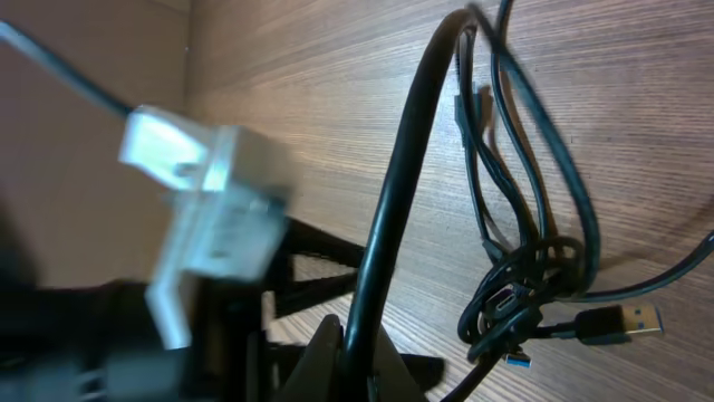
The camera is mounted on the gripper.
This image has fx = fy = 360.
Query: Is point (584,323) at less than 50 centimetres from the camera? True or false?
Result: True.
Query: Tell me the distance from the viewpoint to point (175,61). Give it in centimeters.
Result: Approximately 75.3 centimetres.
Query: Camera distance of point (172,175), in centimeters?
Result: Approximately 12.1 centimetres.
Query: distance from camera to point (404,60), in centimeters?
Result: Approximately 34.4 centimetres.
Query: camera to point (37,371) distance pls
Give it in centimeters.
Result: Approximately 12.5 centimetres.
Query: Which is the closer of the two, point (587,152) or point (18,113)?
Result: Point (587,152).
